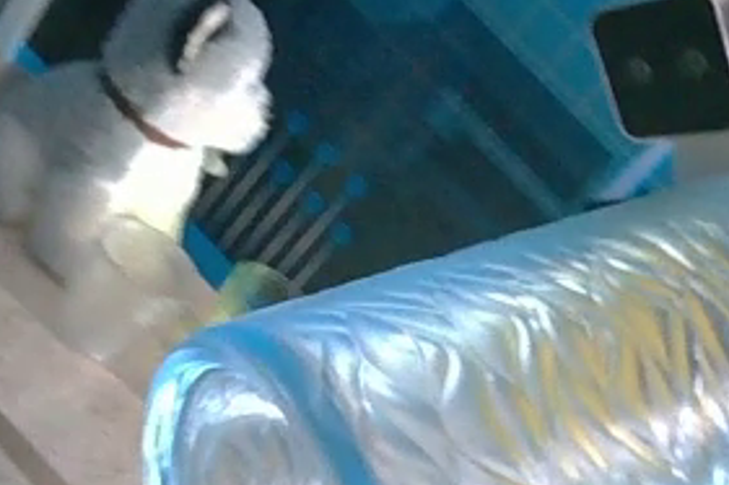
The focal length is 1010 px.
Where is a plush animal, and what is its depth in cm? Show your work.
Position in the image: (81, 143)
Edge pixels: (0, 223), (272, 41)
Size in the image = sqrt((272 - 0)^2 + (223 - 41)^2) = 327 px
Real size ≈ 22.8 cm
Distance = focal length * real size / size in the image = 1010 * 22.8 / 327 = 70.4 cm
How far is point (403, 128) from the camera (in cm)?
81.4
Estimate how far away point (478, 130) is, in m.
0.792
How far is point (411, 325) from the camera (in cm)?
15.1
